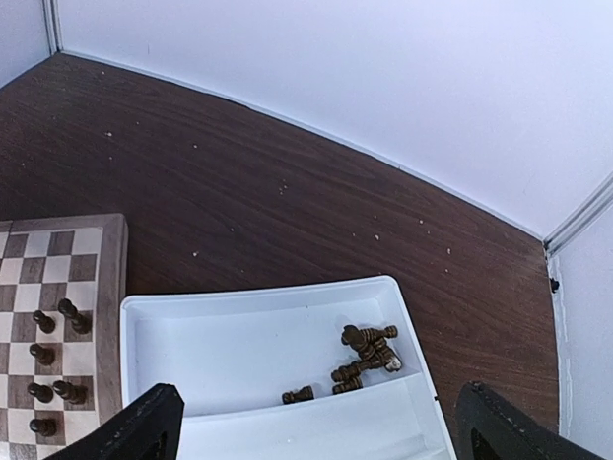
(1) Judging by depth only, is point <157, 351> nearer to the viewer than point <510, 175>?
Solution: yes
(2) Point <461, 241> is how far from the camera?
Solution: 0.465 meters, roughly.
(3) Q: distance between point <53, 105> and point <114, 32>?
Solution: 0.211 meters or so.
(4) Would you say point <114, 32> or point <600, 180> is farther from the camera?
Solution: Point <114, 32>, I'd say.
